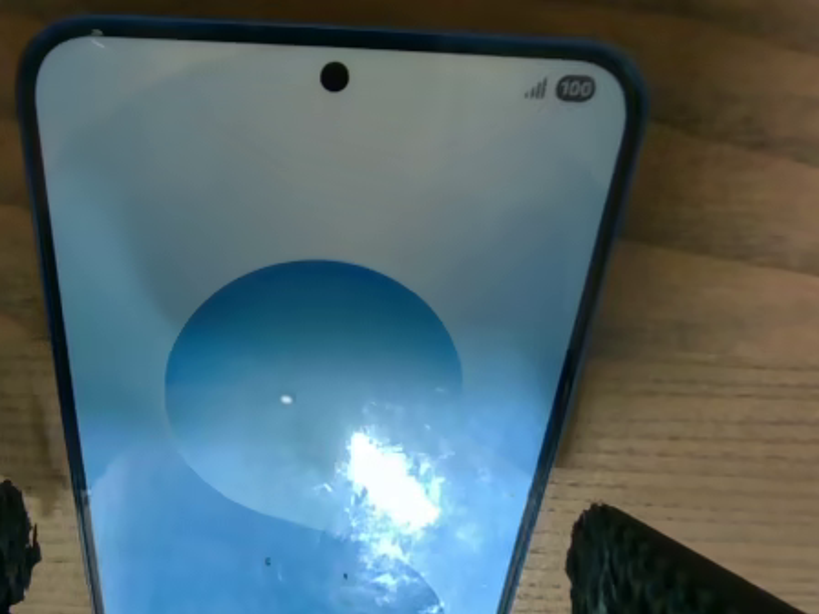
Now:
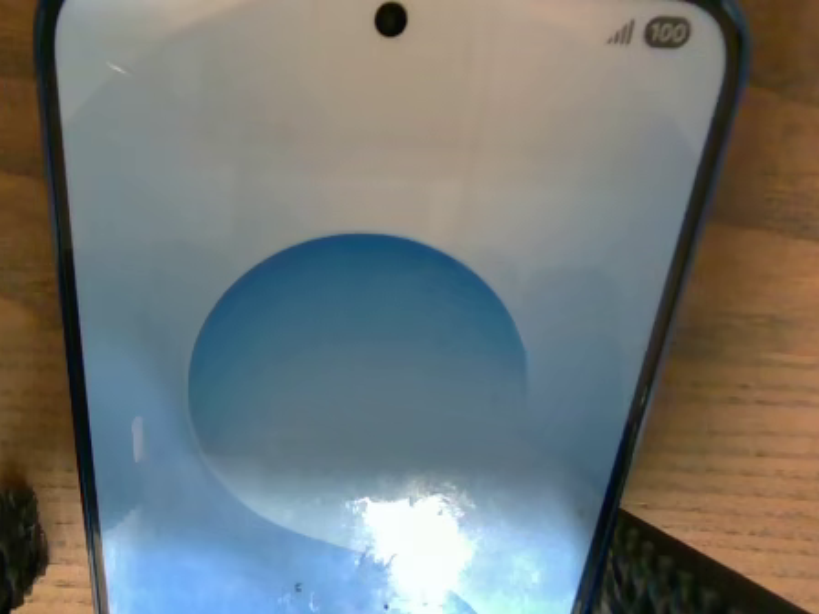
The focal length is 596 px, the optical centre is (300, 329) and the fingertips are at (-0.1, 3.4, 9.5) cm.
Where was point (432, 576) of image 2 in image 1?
[385, 549]
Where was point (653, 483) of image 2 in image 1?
[582, 464]
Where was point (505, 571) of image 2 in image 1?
[448, 543]
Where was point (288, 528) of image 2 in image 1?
[258, 511]
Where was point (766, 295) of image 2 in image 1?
[674, 303]
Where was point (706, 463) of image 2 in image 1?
[627, 446]
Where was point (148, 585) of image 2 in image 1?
[137, 560]
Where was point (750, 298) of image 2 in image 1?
[660, 306]
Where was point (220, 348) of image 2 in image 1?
[194, 356]
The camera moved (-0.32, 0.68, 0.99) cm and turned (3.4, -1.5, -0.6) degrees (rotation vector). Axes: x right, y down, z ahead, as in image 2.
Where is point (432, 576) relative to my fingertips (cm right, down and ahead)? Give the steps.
Same point in image 1: (385, 549)
Lens distortion: small
Without the rotation = (385, 549) rotated by (-3.4, 1.5, 0.6) degrees = (401, 592)
Disparity in x = 401 - 432 = -31 px
Pixels from centre = 401 - 300 = 101 px
Depth = (focal length · move right - pixels from centre · move ahead) / disparity = (596 · (-0.32) - 101 · 0.99) / (-31) = (-190.72 - 99.99) / (-31) = -290.71 / (-31) = 9.4 cm
Right of the camera = (x - centre x) · depth / focal length = (432 - 300) · 9.4 / 596 = 2.1 cm
Down from the camera = (y - centre y) · depth / focal length = (576 - 329) · 9.4 / 596 = 3.9 cm
From the fingertips = (right, down, depth) - fingertips = (2.1, 3.9, 9.4) - (-0.1, 3.4, 9.5) = (2.2, 0.5, -0.1) cm
Between the fingers? maybe
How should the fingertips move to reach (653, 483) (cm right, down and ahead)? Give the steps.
Same point in image 1: (582, 464)
Lens distortion: small
Without the rotation = (582, 464) rotated by (-3.4, 1.5, 0.6) degrees = (604, 507)
Disparity in x = 604 - 653 = -49 px
Pixels from centre = 604 - 300 = 304 px
Depth = (focal length · move right - pixels from centre · move ahead) / disparity = (596 · (-0.32) - 304 · 0.99) / (-49) = (-190.72 - 300.96) / (-49) = -491.68 / (-49) = 10.0 cm
Right of the camera = (x - centre x) · depth / focal length = (653 - 300) · 10.0 / 596 = 5.9 cm
Down from the camera = (y - centre y) · depth / focal length = (483 - 329) · 10.0 / 596 = 2.6 cm
From the fingertips = (right, down, depth) - fingertips = (5.9, 2.6, 10.0) - (-0.1, 3.4, 9.5) = (6.0, -0.8, 0.5) cm
Between the fingers? no
